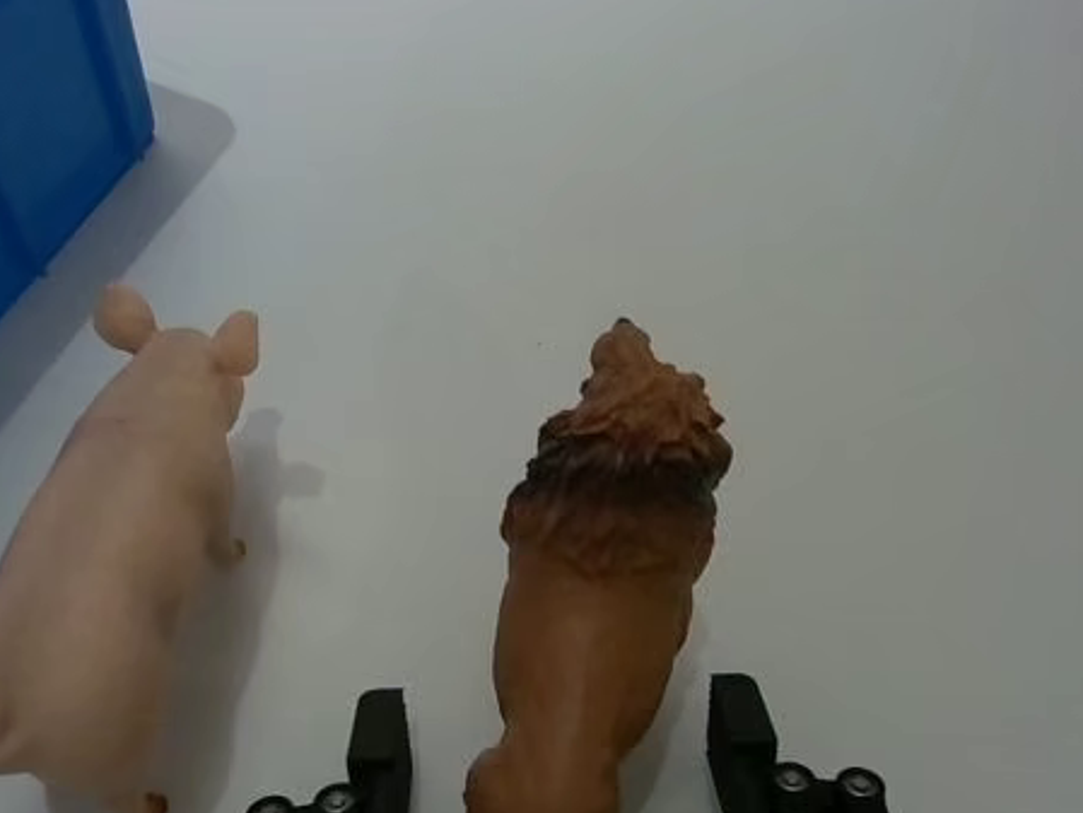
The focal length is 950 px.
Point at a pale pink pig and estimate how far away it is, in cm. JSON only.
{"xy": [107, 563], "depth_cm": 14.3}
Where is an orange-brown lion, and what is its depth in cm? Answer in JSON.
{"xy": [599, 599], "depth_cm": 14.5}
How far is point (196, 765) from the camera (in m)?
0.174
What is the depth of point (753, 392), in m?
0.242
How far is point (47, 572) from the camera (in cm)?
14.1
